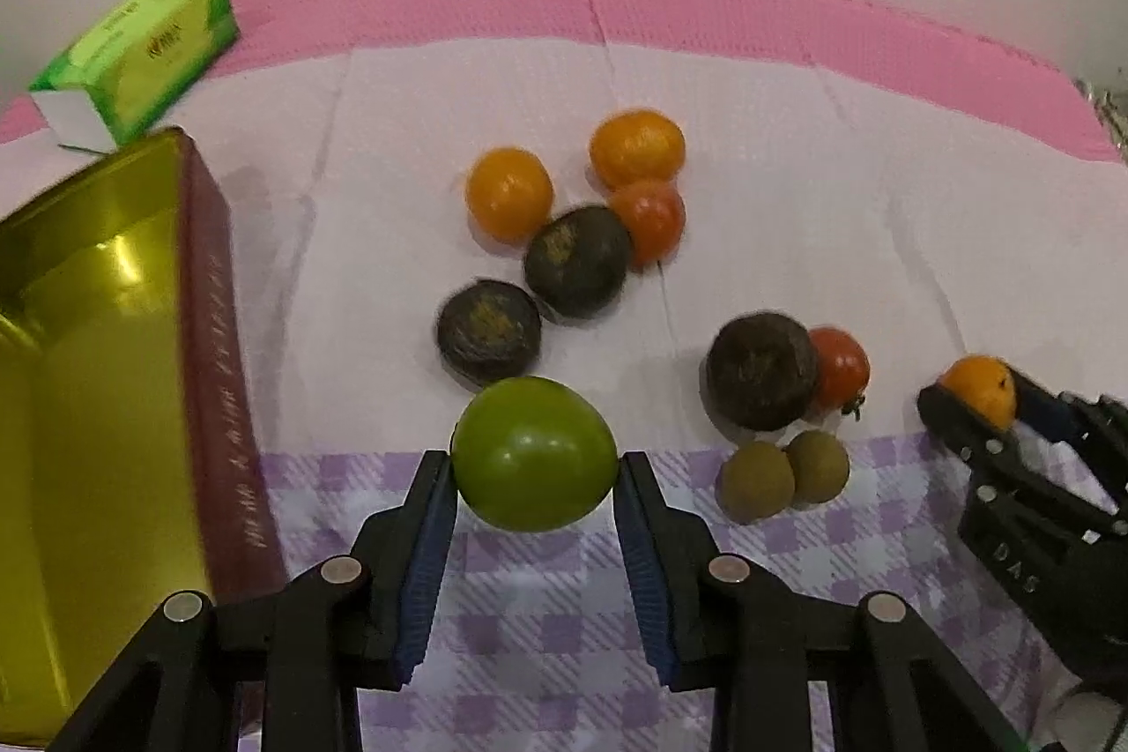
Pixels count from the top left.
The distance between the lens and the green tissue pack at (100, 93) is 21.4 centimeters.
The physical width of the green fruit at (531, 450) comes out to 3.4 centimeters.
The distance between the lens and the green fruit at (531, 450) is 10.7 centimeters.
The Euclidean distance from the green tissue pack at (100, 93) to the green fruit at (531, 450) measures 31.4 centimeters.
